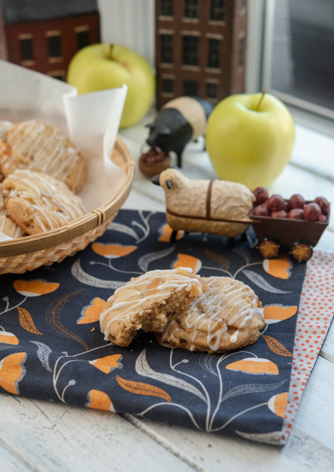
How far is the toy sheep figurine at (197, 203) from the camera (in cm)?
71.7
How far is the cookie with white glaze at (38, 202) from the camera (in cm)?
69.1
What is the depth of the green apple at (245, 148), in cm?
78.5
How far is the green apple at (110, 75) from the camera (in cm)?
88.8
